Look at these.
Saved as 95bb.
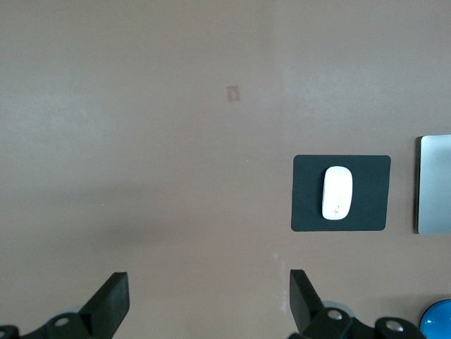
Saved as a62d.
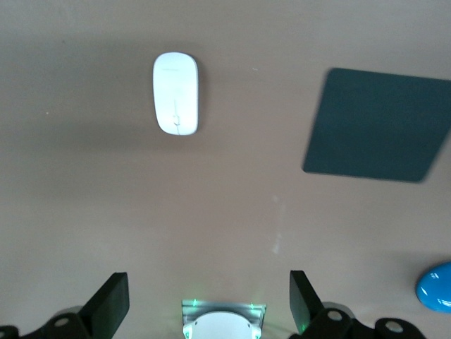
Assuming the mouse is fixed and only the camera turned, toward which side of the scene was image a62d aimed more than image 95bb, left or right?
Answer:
Right
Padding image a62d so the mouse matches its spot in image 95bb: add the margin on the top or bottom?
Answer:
Top
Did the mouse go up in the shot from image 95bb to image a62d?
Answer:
Yes
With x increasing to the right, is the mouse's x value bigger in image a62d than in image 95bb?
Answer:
No
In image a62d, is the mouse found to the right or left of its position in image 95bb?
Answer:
Left
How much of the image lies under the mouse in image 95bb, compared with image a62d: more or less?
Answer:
Less
